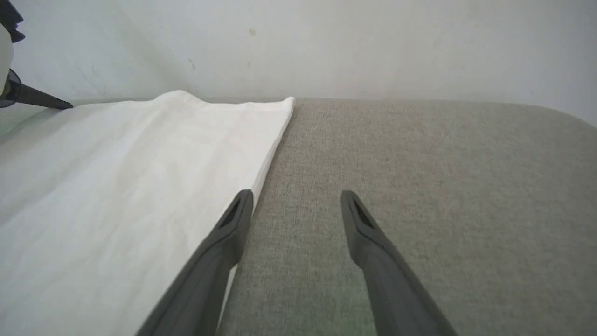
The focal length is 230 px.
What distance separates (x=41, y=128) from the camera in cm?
27.3

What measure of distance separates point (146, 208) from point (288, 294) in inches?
4.70

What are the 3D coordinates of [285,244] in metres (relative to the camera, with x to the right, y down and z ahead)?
(-0.007, 0.048, 0.144)

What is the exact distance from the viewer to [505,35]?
29.0 cm

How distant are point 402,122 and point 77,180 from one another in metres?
0.303

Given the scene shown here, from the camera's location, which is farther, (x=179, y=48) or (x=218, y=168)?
(x=179, y=48)

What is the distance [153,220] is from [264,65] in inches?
12.15

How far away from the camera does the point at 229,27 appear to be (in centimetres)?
34.5

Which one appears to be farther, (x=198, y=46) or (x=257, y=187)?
(x=198, y=46)

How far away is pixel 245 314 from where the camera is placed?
0.119 metres

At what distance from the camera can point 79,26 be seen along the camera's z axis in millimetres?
381

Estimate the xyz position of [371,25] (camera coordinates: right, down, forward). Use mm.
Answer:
(102, -194, 313)

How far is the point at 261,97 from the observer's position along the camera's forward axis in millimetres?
434

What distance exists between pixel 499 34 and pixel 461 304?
35.3 centimetres

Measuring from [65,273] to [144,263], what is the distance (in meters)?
0.051

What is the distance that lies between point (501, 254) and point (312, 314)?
0.119 metres

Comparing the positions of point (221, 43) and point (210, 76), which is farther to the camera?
point (210, 76)

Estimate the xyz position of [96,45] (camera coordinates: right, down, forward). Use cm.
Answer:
(-36.7, -22.3, 40.5)

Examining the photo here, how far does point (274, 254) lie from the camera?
5.50 inches

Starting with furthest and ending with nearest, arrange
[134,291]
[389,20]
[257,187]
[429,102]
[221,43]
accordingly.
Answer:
1. [221,43]
2. [389,20]
3. [429,102]
4. [257,187]
5. [134,291]

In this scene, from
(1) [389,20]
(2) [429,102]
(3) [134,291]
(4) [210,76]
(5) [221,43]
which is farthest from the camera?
(4) [210,76]

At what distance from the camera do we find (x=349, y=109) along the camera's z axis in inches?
10.20

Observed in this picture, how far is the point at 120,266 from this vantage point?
0.137 metres
